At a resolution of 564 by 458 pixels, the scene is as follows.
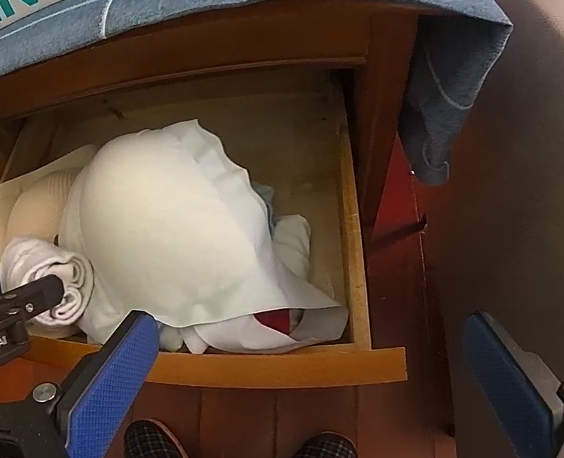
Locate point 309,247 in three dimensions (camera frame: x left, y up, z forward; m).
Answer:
(-0.022, -0.015, 0.294)

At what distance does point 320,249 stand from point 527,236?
17.7 centimetres

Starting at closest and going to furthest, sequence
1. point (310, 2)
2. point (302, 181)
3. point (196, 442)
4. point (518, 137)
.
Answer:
point (310, 2) < point (518, 137) < point (302, 181) < point (196, 442)

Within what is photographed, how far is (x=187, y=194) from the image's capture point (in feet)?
0.59

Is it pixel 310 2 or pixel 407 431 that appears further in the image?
pixel 407 431

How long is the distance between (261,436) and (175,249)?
0.46 meters

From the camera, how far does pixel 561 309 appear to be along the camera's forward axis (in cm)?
18.5

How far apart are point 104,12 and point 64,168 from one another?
219 mm

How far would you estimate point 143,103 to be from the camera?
410 millimetres

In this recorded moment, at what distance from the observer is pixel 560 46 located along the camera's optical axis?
0.15 m

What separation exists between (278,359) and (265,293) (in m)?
0.04

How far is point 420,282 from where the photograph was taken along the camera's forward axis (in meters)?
0.56

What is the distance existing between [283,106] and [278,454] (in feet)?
1.66

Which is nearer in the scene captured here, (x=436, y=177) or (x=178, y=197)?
(x=178, y=197)

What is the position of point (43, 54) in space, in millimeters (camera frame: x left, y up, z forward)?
(126, 86, 141)

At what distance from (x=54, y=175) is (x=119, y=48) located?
0.16m

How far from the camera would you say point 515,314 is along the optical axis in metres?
0.25

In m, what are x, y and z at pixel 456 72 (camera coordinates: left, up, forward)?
(-0.097, 0.087, 0.172)

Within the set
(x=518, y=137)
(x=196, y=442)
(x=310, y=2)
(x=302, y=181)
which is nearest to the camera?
(x=310, y=2)

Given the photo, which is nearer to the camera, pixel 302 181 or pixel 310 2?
pixel 310 2

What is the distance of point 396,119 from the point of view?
26.8 centimetres

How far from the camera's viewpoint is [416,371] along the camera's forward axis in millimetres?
504

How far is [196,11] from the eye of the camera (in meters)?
0.14
